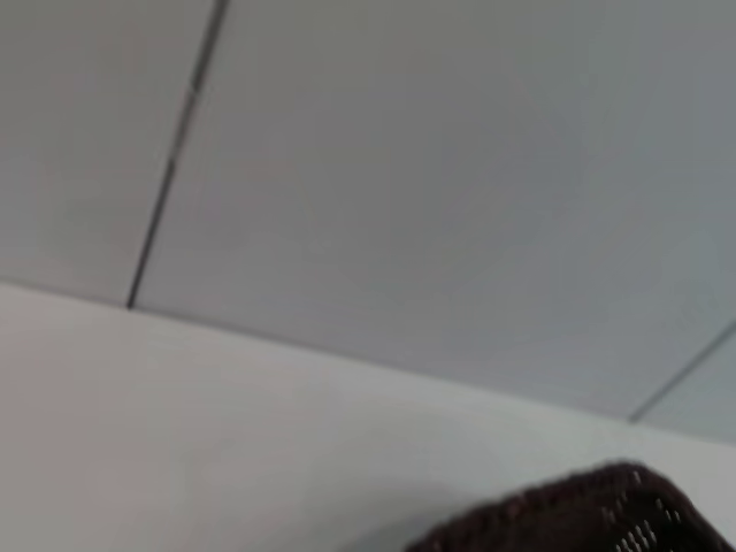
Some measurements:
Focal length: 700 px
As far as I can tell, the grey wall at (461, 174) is 394mm from the camera.
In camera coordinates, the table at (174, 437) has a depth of 406mm.
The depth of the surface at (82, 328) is 438mm.
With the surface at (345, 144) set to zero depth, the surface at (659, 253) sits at 66mm.
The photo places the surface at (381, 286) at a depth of 452mm.
